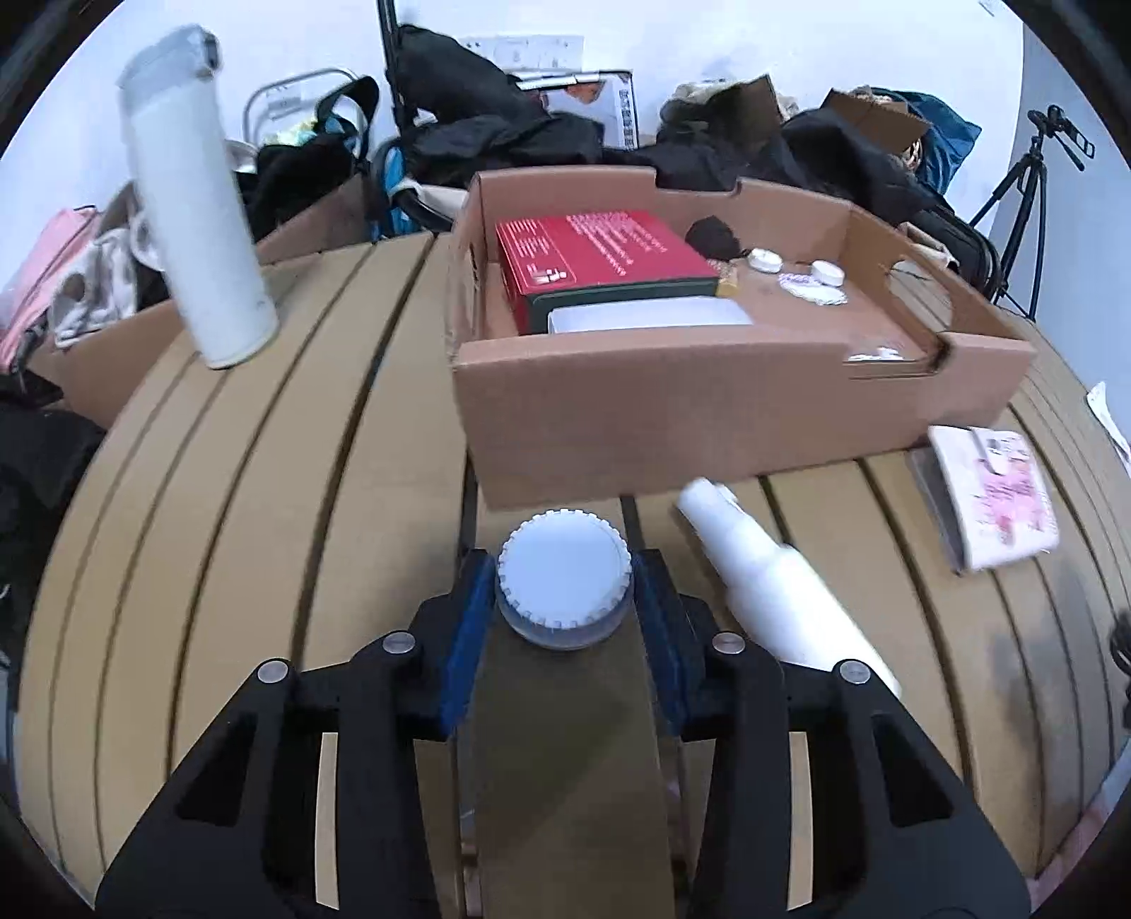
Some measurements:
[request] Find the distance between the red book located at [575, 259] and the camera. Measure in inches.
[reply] About 8.1 inches.
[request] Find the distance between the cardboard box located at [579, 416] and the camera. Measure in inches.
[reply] About 4.7 inches.
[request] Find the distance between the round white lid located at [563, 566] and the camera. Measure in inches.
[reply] About 4.3 inches.
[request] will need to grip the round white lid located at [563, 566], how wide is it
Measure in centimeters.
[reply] About 3.5 centimeters.
